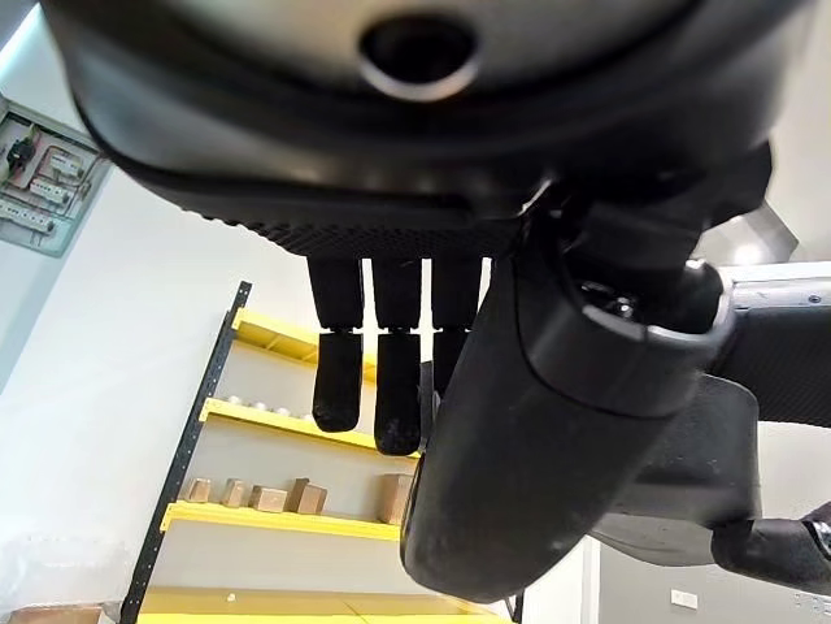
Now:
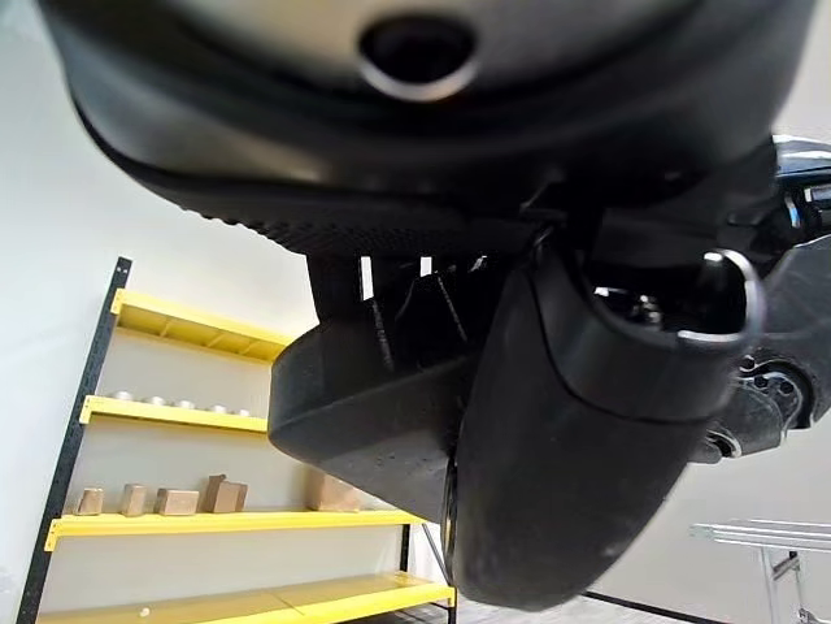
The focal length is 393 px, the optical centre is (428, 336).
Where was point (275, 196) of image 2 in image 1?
on the gripper
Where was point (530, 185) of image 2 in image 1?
on the gripper
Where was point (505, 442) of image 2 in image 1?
on the gripper
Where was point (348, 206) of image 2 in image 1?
on the gripper
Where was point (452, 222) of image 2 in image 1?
on the gripper
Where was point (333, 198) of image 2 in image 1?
on the gripper
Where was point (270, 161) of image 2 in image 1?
on the gripper
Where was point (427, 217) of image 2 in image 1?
on the gripper
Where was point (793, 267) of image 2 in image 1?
out of view
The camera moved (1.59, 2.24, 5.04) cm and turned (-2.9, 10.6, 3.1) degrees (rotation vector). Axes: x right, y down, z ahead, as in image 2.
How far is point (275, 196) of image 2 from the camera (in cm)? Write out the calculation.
In image 1: it moves with the camera, so can't triangulate
Depth by eye ≈ 6.4 cm
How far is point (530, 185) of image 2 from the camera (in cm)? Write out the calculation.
In image 1: it moves with the camera, so can't triangulate
Depth by eye ≈ 6.4 cm
